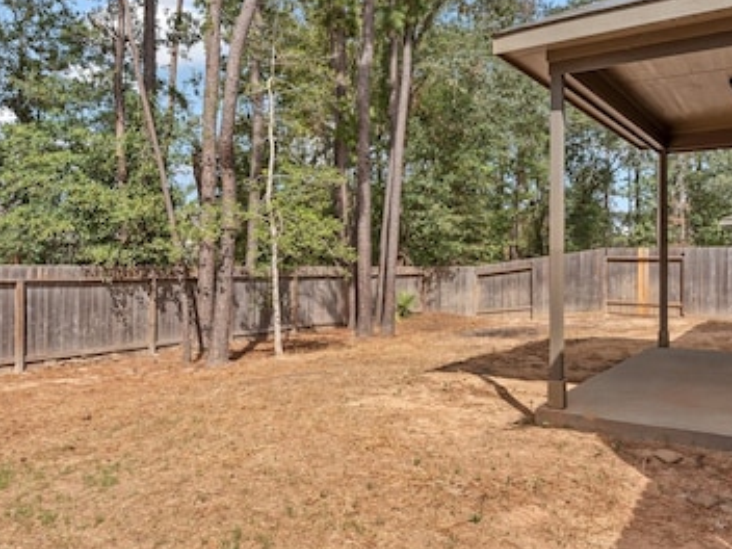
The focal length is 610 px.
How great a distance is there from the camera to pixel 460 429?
15.2ft

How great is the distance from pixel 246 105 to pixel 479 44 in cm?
744

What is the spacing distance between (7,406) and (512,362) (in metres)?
5.56

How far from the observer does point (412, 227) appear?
1708 centimetres

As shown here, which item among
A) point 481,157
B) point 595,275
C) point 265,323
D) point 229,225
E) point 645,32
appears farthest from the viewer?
point 481,157

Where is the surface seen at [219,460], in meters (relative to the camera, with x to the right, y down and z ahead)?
(-0.99, 1.25, 4.17)

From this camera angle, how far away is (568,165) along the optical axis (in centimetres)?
2315

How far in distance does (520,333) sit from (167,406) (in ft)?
22.7

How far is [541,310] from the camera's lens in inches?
553

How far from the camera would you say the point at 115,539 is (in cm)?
308

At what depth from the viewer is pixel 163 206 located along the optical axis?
10.2 metres

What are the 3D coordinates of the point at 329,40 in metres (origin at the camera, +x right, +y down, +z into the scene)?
(-0.84, -5.45, 13.92)

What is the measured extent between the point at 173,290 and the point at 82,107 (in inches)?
282

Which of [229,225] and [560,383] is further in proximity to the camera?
[229,225]

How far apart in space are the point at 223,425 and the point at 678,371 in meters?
4.49

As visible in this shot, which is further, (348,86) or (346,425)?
(348,86)

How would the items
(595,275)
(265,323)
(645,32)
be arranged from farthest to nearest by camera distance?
(595,275) → (265,323) → (645,32)

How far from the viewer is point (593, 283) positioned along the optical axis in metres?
14.2

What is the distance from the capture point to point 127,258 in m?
9.49

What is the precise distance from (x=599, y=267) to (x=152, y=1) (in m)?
11.2

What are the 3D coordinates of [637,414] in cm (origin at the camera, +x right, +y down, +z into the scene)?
(198, 102, 444)

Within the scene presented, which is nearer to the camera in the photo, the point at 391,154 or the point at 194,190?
the point at 391,154

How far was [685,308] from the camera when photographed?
43.1ft
